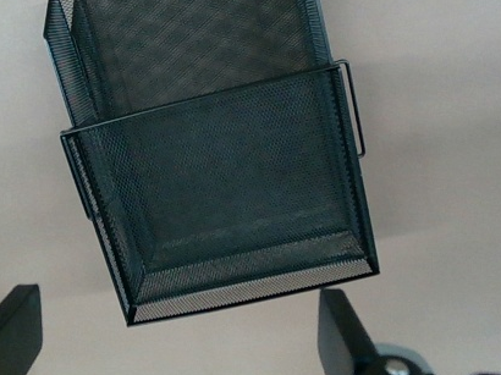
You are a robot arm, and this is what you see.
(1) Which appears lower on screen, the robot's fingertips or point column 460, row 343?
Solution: point column 460, row 343
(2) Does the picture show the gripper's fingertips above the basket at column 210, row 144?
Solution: no
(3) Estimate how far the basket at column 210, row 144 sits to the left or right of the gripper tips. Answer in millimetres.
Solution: right by 9
